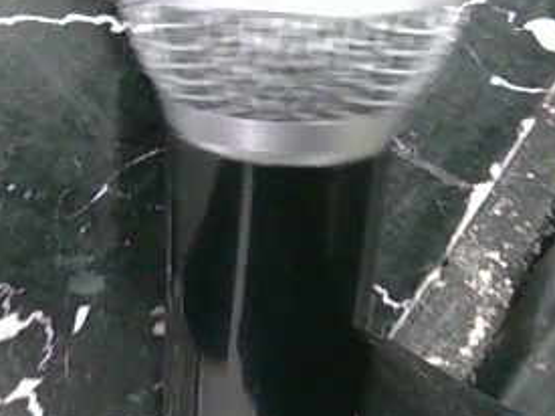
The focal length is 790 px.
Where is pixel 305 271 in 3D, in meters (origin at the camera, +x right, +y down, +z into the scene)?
(0.004, 0.010, 0.127)

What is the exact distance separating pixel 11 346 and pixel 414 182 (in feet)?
0.288

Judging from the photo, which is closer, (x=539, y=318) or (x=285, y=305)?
(x=285, y=305)

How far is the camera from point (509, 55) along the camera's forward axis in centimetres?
16.0

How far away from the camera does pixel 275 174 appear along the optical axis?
0.120 metres

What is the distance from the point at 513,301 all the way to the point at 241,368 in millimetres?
81

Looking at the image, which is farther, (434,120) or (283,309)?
(434,120)

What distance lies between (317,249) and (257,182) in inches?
0.60

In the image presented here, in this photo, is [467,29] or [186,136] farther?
[467,29]

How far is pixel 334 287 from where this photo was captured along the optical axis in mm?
132

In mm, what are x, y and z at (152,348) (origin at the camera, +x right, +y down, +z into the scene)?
(-26, 29, 162)

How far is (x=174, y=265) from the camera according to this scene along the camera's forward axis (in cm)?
13.6

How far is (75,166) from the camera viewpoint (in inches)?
5.70

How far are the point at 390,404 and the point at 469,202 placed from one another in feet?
0.184

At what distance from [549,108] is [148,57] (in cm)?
9.0

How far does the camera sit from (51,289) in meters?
0.152

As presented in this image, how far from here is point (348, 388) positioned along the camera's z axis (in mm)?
143

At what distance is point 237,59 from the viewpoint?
0.112m

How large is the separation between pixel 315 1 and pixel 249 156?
0.025m

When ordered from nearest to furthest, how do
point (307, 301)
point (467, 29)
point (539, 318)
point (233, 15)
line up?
point (233, 15) < point (307, 301) < point (467, 29) < point (539, 318)

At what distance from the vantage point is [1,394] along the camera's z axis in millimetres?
157

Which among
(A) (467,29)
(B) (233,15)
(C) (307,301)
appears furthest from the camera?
(A) (467,29)

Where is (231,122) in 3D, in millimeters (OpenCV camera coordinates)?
(-7, -13, 117)
